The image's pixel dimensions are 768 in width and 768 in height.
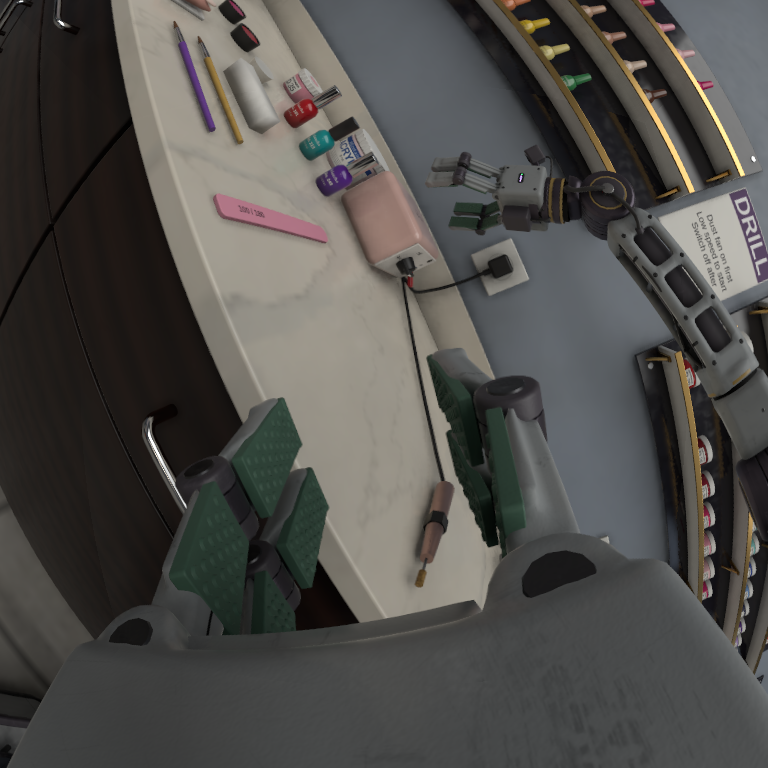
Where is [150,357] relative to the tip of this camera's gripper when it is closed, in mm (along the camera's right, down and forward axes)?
(-173, -45, 129)

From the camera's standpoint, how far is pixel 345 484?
0.842 ft

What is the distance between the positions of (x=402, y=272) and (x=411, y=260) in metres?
0.02

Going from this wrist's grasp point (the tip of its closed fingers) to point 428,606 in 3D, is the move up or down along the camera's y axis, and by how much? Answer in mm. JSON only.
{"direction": "down", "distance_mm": 168}

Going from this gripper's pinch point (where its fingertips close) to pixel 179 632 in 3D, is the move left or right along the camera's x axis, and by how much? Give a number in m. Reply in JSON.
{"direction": "left", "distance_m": 0.025}

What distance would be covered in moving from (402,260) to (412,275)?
0.03 m

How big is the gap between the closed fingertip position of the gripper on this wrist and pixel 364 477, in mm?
165

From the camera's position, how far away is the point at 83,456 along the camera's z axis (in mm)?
322

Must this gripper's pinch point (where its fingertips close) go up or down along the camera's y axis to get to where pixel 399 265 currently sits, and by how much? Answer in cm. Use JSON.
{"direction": "up", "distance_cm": 18.9}

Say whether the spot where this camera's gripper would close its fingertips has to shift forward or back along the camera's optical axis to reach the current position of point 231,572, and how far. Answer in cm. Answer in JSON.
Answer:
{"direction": "back", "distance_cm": 5.7}

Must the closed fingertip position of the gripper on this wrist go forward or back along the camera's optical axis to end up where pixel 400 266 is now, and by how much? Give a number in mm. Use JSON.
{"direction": "forward", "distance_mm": 389}

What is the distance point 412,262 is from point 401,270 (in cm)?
1.9

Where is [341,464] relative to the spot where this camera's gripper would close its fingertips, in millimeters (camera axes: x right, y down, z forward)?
(-26, 30, 135)

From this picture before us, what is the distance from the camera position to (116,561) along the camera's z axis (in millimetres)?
362

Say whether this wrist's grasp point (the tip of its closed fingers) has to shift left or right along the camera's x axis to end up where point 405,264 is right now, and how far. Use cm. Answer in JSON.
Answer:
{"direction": "right", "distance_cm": 3.3}

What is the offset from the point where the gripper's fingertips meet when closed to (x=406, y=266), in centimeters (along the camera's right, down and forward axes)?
(3.4, -18.6, 38.4)

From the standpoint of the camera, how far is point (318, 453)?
24.2 centimetres

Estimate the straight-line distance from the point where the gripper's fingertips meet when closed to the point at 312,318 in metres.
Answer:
0.20

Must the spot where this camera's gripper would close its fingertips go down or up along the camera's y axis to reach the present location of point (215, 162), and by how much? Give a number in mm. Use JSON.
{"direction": "up", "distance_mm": 192}

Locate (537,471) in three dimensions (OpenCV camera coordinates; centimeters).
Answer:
(2.6, 1.5, 6.0)
